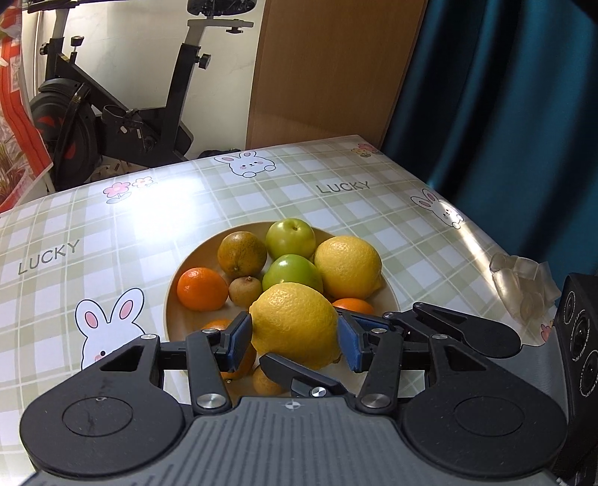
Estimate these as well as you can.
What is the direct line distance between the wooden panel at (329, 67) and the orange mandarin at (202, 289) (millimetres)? 484 mm
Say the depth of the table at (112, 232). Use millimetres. 258 mm
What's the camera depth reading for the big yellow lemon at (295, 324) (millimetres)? 136 mm
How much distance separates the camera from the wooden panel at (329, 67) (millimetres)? 459 mm
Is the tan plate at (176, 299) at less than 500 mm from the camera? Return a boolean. true
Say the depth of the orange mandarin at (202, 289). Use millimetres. 198 mm
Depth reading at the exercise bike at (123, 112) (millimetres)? 648 mm
